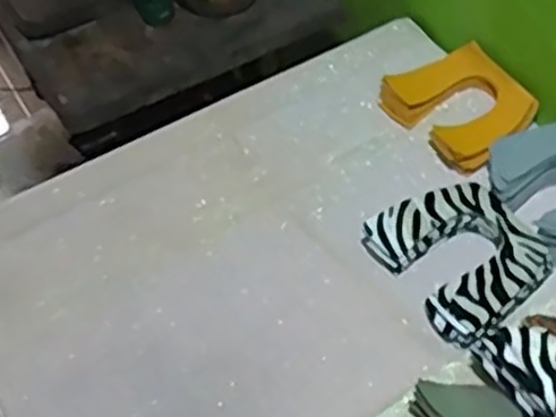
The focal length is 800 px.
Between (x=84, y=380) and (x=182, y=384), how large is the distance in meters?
0.091

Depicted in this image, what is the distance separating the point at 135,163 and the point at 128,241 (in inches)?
3.93

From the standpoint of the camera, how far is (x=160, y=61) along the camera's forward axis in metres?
1.041

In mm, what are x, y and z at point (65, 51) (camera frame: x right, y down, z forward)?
(-265, -198, 1069)

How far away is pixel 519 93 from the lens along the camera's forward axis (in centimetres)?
82.9

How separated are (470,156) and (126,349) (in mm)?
390

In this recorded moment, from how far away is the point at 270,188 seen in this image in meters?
0.859

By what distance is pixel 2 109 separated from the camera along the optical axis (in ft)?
7.402

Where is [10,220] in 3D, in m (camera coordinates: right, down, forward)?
(-0.269, 0.013, 0.863)

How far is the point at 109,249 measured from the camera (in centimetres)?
83.7

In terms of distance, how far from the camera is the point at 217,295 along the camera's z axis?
787 mm

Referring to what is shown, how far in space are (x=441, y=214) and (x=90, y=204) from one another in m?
0.365

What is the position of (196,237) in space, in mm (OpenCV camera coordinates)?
(-80, 30, 831)

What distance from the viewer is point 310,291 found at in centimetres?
77.5

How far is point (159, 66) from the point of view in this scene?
3.389 ft

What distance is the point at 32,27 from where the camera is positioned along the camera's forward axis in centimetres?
105.6
